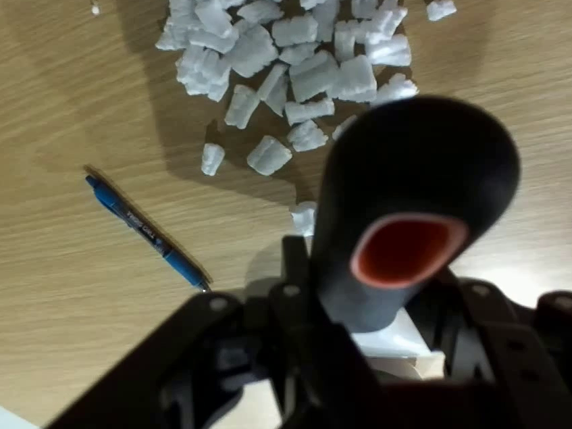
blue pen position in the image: (146,232)
